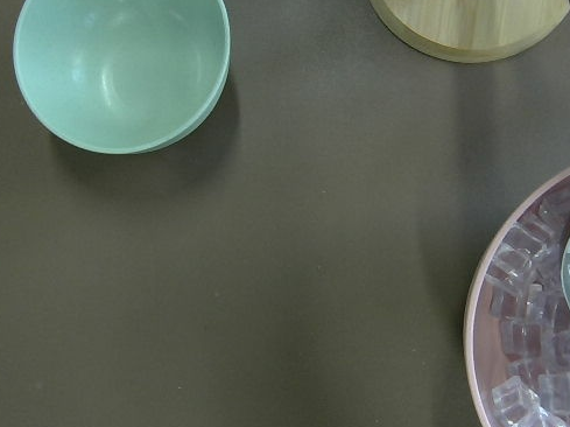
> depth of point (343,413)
35.4 cm.
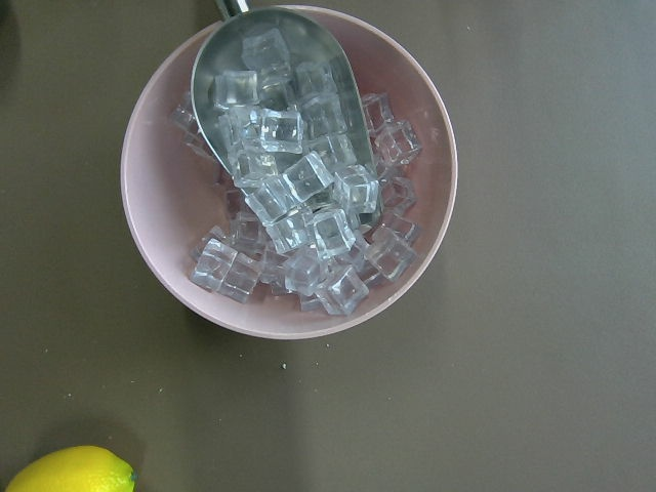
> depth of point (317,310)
31.3 cm.
